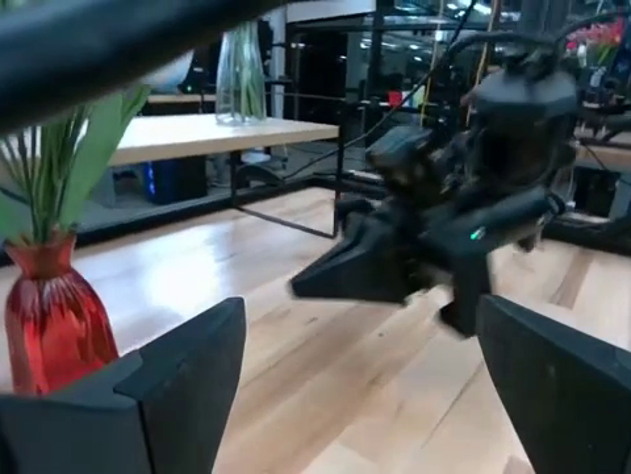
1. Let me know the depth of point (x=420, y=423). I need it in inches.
~10.7 inches.
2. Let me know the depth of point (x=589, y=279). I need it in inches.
~19.2 inches.
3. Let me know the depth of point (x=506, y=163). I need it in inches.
~11.7 inches.
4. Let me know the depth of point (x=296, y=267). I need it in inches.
~19.1 inches.
